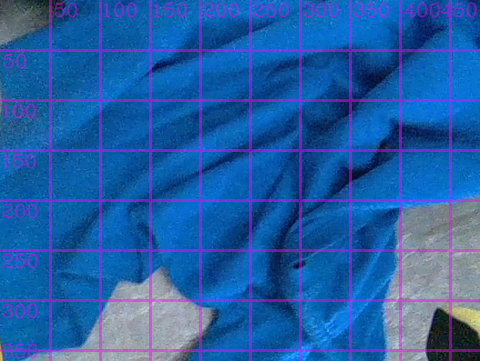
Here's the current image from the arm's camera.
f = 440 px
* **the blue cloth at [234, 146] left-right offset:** 1.5 cm right.
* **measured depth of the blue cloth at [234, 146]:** 30.4 cm.
